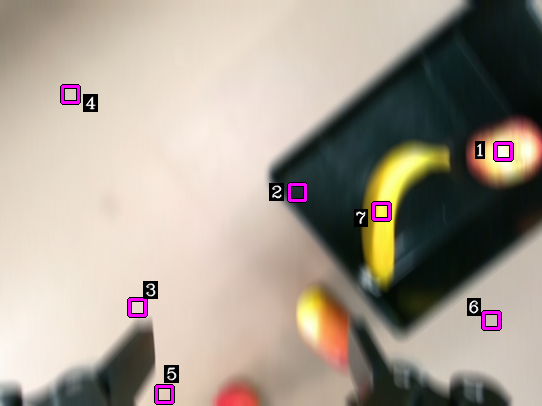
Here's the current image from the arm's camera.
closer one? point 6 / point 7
Point 7 is nearer.
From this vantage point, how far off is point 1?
Roughly 38.2 cm.
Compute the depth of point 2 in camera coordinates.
44.5 cm.
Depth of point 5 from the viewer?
About 47.4 cm.
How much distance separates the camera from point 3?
Depth: 45.6 cm.
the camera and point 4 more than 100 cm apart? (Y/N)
N.
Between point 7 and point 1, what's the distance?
The distance is about 15.5 cm.
